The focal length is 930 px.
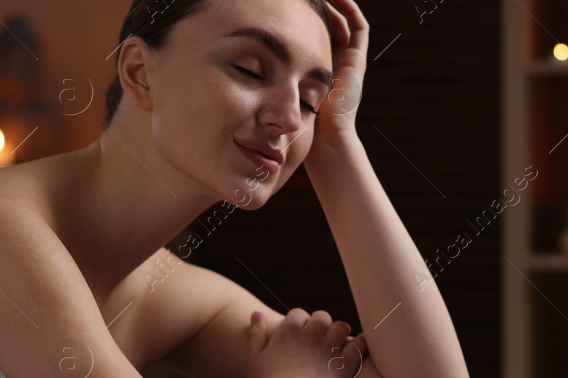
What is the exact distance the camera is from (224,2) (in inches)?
41.7

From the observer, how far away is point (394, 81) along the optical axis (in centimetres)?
309

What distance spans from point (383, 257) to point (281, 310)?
195 cm

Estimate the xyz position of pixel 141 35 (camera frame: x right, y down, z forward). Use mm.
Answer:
(-172, -185, 1115)

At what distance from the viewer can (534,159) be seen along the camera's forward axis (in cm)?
260

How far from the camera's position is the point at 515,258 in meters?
2.50

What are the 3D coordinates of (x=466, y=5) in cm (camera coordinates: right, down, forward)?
(58, -59, 306)

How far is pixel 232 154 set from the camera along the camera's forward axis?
3.40 ft

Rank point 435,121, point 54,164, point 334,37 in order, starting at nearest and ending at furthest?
point 54,164 → point 334,37 → point 435,121

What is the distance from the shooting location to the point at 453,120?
3077 mm

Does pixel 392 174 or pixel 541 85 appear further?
pixel 392 174

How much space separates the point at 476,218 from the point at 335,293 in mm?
518

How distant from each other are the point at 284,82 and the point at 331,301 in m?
2.12

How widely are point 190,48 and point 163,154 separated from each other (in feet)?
0.41

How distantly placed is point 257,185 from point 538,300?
175 centimetres

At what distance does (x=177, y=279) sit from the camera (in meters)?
1.32

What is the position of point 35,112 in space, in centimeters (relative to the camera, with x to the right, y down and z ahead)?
(-87, -27, 321)

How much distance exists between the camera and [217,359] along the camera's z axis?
4.36ft

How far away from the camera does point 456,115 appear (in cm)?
308

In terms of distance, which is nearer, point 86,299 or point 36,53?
point 86,299

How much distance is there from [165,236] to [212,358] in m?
0.25

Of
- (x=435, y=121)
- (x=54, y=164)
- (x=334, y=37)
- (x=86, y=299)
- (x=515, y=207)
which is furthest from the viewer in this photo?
(x=435, y=121)
